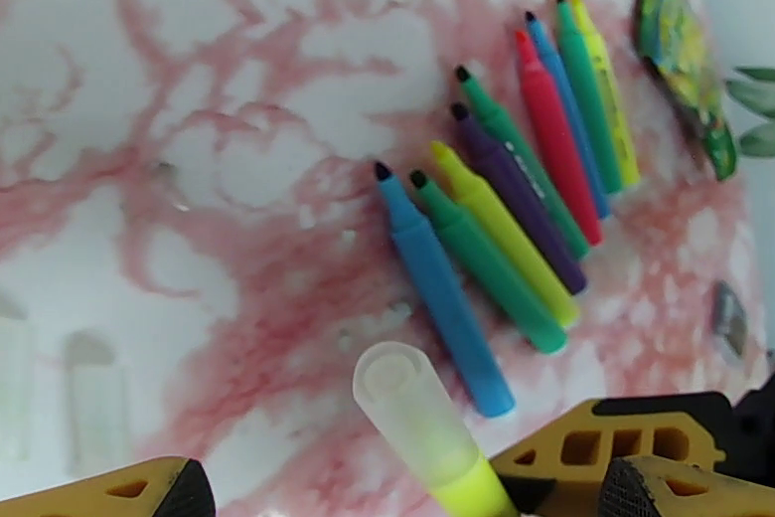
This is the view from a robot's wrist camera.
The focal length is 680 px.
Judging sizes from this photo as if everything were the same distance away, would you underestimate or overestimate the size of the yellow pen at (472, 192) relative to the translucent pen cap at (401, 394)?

underestimate

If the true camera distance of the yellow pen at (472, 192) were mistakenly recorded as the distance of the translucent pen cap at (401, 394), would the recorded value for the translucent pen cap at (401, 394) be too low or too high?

too high

